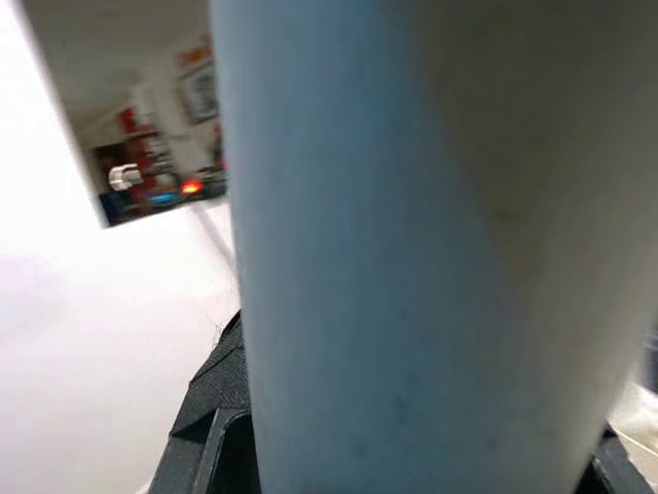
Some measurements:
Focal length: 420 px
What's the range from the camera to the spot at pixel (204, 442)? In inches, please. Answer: 2.6
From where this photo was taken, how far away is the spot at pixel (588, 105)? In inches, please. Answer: 2.0
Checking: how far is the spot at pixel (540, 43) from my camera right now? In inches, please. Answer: 1.9
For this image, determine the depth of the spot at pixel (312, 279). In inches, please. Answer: 2.2
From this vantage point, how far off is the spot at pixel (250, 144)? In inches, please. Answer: 2.3
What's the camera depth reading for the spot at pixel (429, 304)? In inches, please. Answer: 2.1
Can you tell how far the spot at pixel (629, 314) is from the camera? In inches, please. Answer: 2.1
